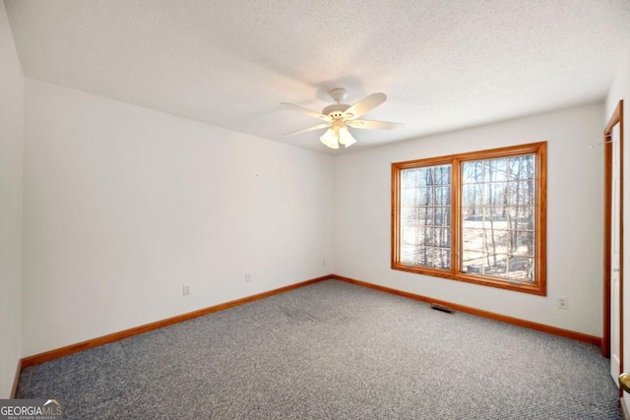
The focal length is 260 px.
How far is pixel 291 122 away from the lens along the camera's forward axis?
3.24 m

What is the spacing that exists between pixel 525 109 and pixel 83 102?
4.40 meters

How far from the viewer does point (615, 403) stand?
1.76m

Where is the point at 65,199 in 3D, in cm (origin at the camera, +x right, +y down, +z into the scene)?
(-224, -10, 235)

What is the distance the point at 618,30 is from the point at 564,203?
5.79 ft

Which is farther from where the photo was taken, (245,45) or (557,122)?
(557,122)

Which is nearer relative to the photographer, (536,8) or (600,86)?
(536,8)

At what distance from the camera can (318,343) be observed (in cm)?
259

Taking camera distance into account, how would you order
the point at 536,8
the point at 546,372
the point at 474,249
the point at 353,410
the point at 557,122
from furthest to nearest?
the point at 474,249 > the point at 557,122 > the point at 546,372 > the point at 353,410 > the point at 536,8

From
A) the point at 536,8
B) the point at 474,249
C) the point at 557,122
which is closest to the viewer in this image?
the point at 536,8

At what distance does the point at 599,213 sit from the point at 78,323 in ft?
16.7

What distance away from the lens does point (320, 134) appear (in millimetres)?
3725

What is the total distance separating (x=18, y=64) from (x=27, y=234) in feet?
4.29

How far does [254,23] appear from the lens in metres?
1.53

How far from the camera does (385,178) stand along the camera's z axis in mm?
4312

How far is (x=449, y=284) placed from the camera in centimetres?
359

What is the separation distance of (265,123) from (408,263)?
9.78ft

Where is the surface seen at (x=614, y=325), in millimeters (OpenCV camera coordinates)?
(2485, 955, 2170)

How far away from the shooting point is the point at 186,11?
57.2 inches

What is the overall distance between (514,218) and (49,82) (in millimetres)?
4956

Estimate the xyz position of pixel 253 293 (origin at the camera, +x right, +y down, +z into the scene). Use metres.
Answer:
(-0.90, 1.23, 3.84)

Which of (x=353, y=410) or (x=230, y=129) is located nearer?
(x=353, y=410)

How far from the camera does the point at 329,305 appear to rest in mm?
3629
